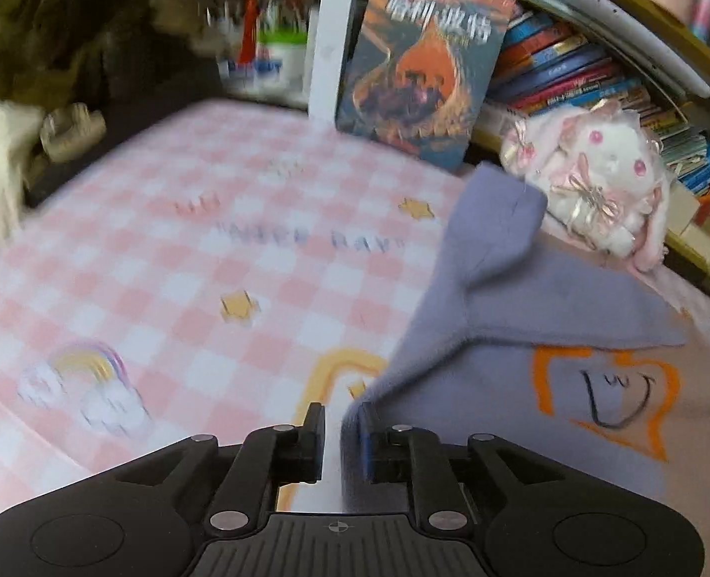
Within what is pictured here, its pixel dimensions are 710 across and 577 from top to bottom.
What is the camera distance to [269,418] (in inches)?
7.57

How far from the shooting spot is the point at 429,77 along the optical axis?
1.242 ft

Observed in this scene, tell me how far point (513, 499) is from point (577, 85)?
55.5cm

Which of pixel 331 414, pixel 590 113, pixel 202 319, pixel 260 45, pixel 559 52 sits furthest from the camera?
pixel 260 45

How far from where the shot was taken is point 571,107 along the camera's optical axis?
14.55 inches

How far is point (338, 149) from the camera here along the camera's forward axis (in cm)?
42.1

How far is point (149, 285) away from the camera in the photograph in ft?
0.786

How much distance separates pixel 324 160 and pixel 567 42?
0.388 m

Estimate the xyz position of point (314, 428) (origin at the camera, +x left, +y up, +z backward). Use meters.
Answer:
(0.012, -0.042, -0.106)

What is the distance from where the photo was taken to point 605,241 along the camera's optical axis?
36.9cm

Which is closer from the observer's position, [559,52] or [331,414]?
[331,414]

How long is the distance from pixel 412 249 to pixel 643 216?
11.95 inches

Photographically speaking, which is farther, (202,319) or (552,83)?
(552,83)

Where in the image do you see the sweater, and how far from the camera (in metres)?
[539,326], 0.251 metres

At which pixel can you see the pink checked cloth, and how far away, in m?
[164,276], 0.248 m

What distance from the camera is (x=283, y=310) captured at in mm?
245

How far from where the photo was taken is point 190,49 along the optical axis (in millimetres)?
477

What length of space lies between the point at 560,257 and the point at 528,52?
0.318 metres

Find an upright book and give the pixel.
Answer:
[419,66]

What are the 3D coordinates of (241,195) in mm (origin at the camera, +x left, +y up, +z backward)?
(104, 88, -328)
